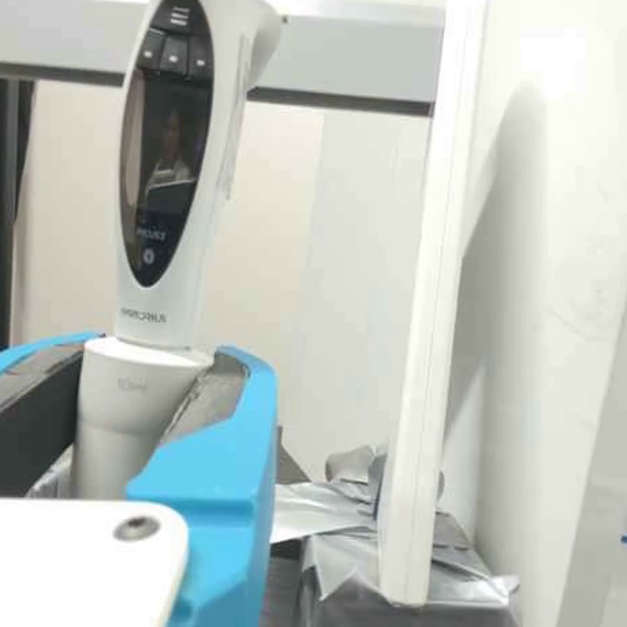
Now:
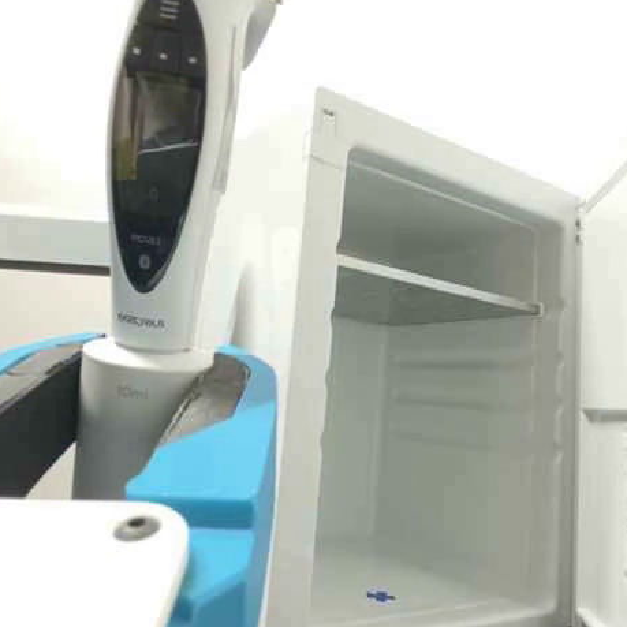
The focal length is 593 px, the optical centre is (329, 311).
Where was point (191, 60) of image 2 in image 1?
moved
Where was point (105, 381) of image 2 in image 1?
moved
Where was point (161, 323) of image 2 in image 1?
moved
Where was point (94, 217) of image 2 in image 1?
[305, 9]
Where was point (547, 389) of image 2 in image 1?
out of view
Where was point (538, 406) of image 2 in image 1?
out of view
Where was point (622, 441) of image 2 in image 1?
out of view
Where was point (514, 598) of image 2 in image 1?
out of view
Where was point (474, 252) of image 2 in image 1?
out of view
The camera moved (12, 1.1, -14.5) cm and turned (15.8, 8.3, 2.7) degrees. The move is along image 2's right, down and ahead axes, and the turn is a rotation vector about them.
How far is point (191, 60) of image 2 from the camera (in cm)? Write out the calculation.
Match in image 1: it moved, so can't triangulate
Depth by eye ≈ 10.7 cm
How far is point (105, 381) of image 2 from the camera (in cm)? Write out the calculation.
Match in image 1: it moved, so can't triangulate
Depth by eye ≈ 11.5 cm
